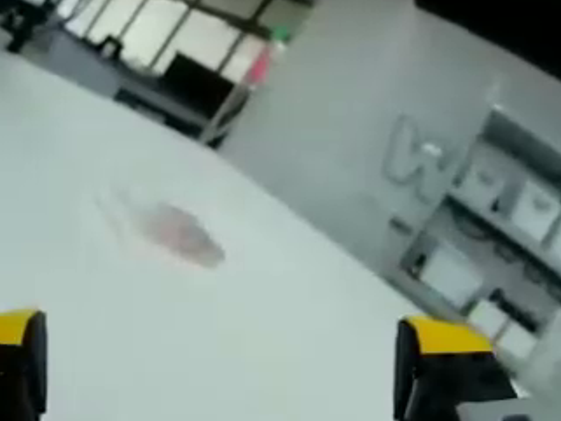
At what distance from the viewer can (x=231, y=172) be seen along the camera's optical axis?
3.605 ft

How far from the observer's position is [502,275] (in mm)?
2348

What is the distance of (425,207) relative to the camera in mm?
2613

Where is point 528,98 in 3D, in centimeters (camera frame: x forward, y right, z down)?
(233.2, 198.9, -74.5)

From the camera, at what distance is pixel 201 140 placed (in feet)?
9.46

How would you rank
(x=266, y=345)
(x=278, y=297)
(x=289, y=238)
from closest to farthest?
(x=266, y=345)
(x=278, y=297)
(x=289, y=238)

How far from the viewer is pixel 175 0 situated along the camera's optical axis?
4083mm

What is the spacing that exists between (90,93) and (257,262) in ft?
2.04

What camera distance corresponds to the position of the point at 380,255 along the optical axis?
267.5cm

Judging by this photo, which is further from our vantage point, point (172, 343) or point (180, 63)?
point (180, 63)

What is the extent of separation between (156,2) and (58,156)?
487.2 cm

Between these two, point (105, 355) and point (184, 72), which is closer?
point (105, 355)

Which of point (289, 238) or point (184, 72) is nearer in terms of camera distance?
point (289, 238)

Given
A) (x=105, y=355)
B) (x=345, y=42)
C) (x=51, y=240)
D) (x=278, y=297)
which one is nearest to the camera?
(x=105, y=355)

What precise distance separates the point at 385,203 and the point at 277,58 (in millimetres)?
1472

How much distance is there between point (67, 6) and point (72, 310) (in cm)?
623.7

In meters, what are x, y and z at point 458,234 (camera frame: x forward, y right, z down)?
(2.490, 1.306, 0.219)

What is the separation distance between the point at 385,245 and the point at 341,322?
2.29 m

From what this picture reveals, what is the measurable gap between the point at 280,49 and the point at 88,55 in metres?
1.60

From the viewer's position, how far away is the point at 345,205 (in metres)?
2.77

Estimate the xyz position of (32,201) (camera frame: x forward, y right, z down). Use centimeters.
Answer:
(24.2, -19.1, -0.1)

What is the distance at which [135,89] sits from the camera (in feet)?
7.12

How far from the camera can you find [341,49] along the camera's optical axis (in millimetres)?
2783
